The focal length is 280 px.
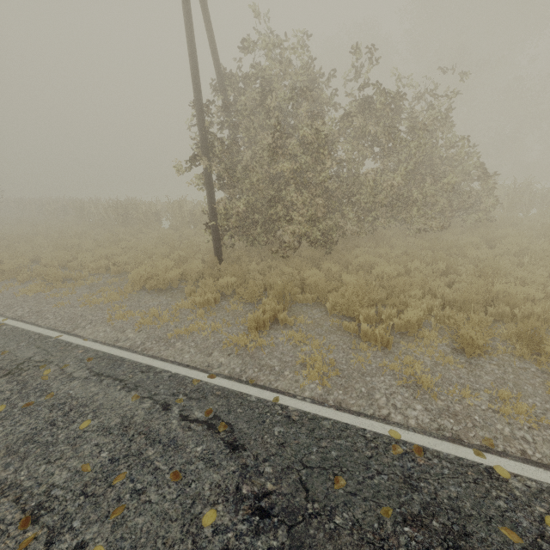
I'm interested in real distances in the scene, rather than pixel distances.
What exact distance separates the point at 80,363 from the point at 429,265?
8.91 metres

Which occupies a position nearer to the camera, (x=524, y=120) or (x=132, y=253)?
(x=132, y=253)

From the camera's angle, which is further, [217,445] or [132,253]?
[132,253]

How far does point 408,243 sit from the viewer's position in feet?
35.4

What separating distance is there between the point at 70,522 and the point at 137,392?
1758mm

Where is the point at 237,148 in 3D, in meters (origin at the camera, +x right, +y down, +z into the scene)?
(-1.32, -4.49, 9.74)

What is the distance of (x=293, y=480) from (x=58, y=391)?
408 cm

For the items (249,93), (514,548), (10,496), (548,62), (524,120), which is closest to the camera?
(514,548)

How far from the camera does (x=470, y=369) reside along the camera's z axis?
4617 millimetres

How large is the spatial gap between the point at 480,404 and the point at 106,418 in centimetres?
540

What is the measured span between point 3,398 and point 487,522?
21.9ft

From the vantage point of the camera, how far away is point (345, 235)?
10195 millimetres

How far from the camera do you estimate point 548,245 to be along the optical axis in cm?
849

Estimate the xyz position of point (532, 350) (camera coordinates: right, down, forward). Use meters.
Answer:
(4.47, 1.31, 4.78)

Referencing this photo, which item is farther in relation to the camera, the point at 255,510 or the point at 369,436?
the point at 369,436

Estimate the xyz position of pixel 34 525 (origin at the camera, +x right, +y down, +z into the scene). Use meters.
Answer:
(-2.42, 2.52, 2.77)

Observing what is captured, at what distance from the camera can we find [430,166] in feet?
33.9

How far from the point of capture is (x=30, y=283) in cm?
1001

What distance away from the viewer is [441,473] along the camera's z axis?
301 centimetres

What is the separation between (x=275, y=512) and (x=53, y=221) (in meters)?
26.5

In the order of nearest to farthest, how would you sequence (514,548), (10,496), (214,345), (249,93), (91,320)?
(514,548)
(10,496)
(214,345)
(91,320)
(249,93)

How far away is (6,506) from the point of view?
2947 millimetres
